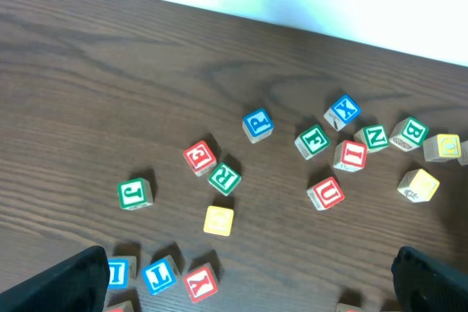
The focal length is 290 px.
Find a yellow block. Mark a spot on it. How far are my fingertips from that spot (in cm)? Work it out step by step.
Where the fingertips would meet: pixel (246, 264), depth ≈ 9.5 cm
Yellow block: pixel (220, 214), depth ≈ 33.6 cm
Forward = object depth - fingertip depth = 33.6 - 9.5 = 24.1 cm
Right of the fingertips ≈ -3.2 cm
Down from the fingertips ≈ 2.7 cm
Straight-line distance = √(forward² + right² + down²) = √(24.1² + (-3.2)² + 2.7²) = 24.5 cm
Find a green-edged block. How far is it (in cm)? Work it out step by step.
Position in the image: (225, 177)
Edge pixels: (214, 170), (234, 187)
Size in pixels = √((234 - 214)² + (187 - 170)²) = 26 px
Real size ≈ 3.2 cm
Depth = focal length × real size / size in pixels = 290 × 3.2 / 26 = 35.7 cm
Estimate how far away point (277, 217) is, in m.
0.368
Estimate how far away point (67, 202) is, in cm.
35.8
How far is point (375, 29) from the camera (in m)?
0.397
